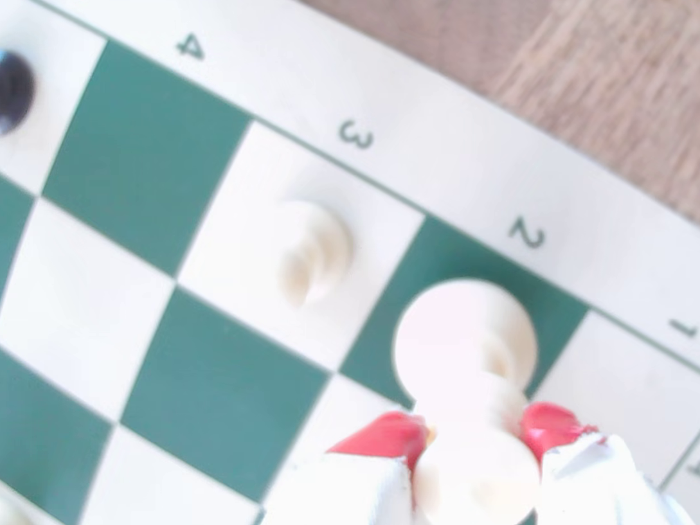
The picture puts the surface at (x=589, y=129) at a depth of 14.2 cm.
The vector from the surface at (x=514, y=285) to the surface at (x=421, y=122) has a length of 3.5 cm.
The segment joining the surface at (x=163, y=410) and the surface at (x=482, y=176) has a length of 8.2 cm.
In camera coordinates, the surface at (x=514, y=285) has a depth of 14.8 cm.
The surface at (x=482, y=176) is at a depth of 14.5 cm.
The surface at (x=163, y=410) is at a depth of 16.2 cm.
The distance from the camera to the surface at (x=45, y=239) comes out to 15.8 cm.
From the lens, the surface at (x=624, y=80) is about 13.9 cm away.
